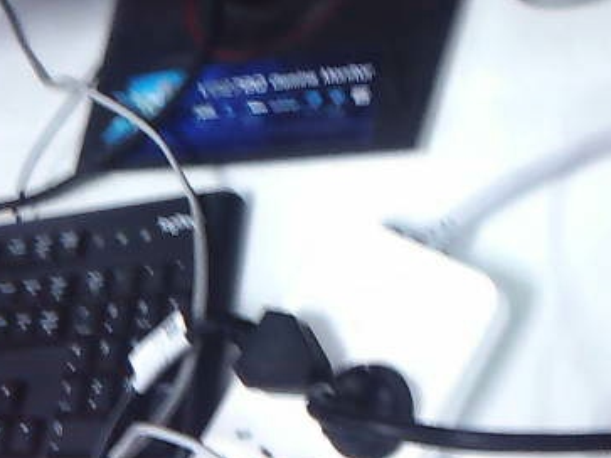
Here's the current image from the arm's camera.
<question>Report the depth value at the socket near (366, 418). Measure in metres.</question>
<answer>I'd say 0.263 metres.</answer>
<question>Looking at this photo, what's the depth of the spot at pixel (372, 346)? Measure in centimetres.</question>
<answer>Its depth is about 31.6 centimetres.</answer>
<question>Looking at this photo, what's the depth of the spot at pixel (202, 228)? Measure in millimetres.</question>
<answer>The camera is 400 millimetres from the spot at pixel (202, 228).</answer>
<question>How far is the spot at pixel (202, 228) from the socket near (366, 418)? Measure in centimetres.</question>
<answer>~16.8 centimetres</answer>
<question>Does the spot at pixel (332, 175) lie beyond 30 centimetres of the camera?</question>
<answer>Yes</answer>
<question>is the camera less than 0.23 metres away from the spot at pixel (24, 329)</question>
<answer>No</answer>
